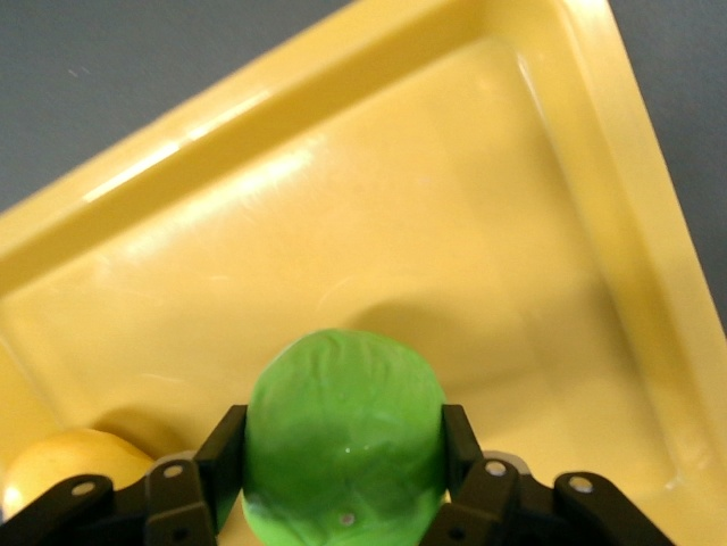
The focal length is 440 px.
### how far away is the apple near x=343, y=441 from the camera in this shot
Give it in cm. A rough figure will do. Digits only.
12

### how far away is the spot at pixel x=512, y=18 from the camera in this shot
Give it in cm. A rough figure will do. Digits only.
16

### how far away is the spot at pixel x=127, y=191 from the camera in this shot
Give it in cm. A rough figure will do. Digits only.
17

